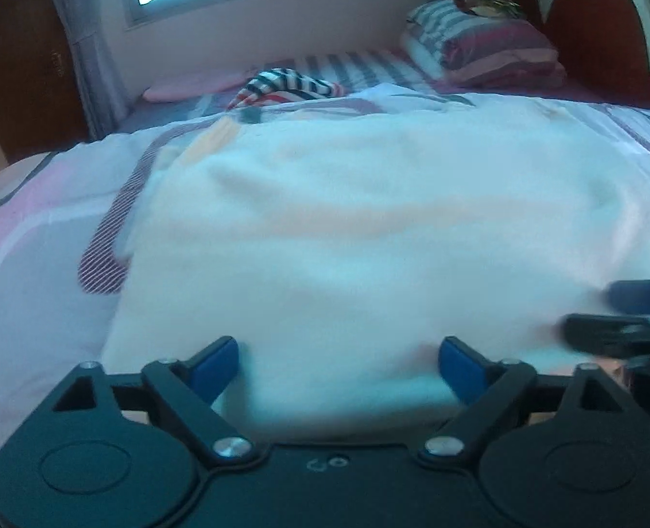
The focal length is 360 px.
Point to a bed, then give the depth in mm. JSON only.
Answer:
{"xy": [34, 240], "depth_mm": 243}

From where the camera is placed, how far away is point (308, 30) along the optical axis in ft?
4.99

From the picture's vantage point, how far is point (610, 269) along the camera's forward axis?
16.7cm

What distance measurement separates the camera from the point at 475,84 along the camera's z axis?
109.2 centimetres

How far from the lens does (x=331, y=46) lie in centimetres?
158.4

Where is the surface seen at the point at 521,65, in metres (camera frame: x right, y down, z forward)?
(0.697, -0.711, 1.007)

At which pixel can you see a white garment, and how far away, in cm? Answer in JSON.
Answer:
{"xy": [373, 231], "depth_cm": 21.0}

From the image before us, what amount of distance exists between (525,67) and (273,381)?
4.467 ft

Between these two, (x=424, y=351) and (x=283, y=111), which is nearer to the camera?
(x=424, y=351)

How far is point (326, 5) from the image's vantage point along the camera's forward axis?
4.724 feet

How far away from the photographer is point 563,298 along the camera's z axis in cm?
16.0

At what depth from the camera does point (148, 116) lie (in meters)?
1.26

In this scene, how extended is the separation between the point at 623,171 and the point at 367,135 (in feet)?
0.80

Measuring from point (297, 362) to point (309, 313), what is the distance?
0.087 feet

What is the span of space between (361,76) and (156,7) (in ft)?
3.77

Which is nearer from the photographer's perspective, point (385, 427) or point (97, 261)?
point (385, 427)

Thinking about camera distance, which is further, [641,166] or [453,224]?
[641,166]

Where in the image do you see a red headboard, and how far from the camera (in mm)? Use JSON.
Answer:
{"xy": [590, 27], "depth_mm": 896}

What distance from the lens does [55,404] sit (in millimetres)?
68

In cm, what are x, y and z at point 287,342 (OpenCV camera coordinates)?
(-1.7, 3.6, 16.1)
